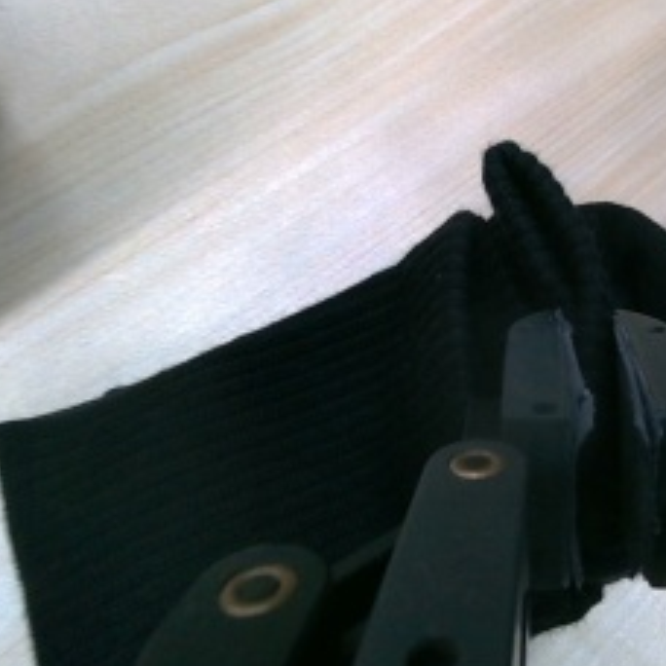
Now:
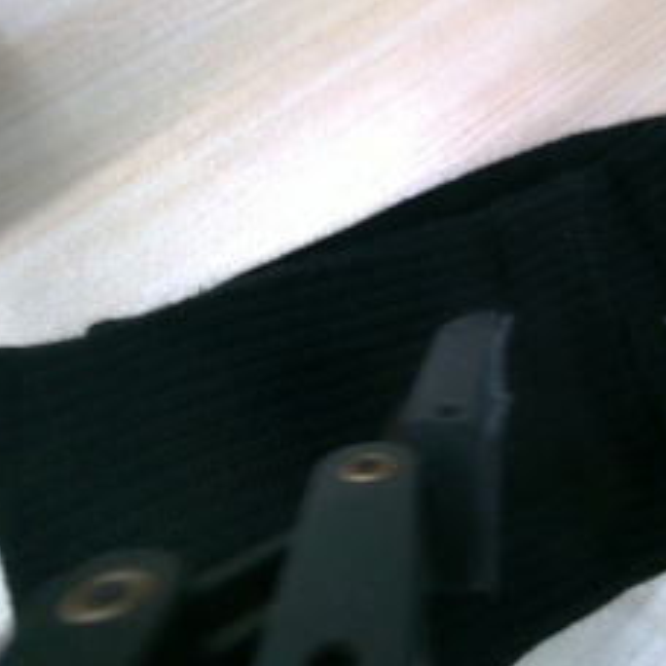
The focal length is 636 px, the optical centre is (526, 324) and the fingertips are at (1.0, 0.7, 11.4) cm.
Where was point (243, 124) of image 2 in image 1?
[231, 207]
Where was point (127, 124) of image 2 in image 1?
[129, 208]
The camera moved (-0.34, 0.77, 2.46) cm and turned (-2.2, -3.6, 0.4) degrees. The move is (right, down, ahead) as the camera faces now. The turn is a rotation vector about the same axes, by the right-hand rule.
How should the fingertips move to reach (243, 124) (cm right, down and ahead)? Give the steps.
Same point in image 1: (231, 207)
Lens distortion: small
Corrected for the turn = (231, 207) rotated by (2.2, 3.6, -0.4) degrees = (275, 187)
Parallax in y = 187 - 124 = 63 px
Pixels from centre = 187 - 324 = -137 px
Depth = (focal length · move down - pixels from centre · move ahead) / parallax = (636 · 0.77 - (-137) · 2.46) / 63 = (489.72 - (-337.02)) / 63 = 826.74 / 63 = 13.1 cm
Right of the camera = (x - centre x) · depth / focal length = (243 - 526) · 13.1 / 636 = -5.8 cm
Down from the camera = (y - centre y) · depth / focal length = (124 - 324) · 13.1 / 636 = -4.1 cm
Offset = (right, down, depth) - fingertips = (-5.8, -4.1, 13.1) - (1.0, 0.7, 11.4) = (-6.8, -4.8, 1.7) cm
Between the fingers? no
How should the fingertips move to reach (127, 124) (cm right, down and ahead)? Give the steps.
Same point in image 1: (129, 208)
Lens distortion: small
Corrected for the turn = (129, 208) rotated by (2.2, 3.6, -0.4) degrees = (179, 190)
Parallax in y = 190 - 124 = 66 px
Pixels from centre = 190 - 324 = -134 px
Depth = (focal length · move down - pixels from centre · move ahead) / parallax = (636 · 0.77 - (-134) · 2.46) / 66 = (489.72 - (-329.64)) / 66 = 819.36 / 66 = 12.4 cm
Right of the camera ≈ -7.9 cm
Down from the camera ≈ -4.0 cm
Offset = (right, down, depth) - fingertips = (-7.9, -4.0, 12.4) - (1.0, 0.7, 11.4) = (-8.9, -4.7, 1.0) cm
Between the fingers? no
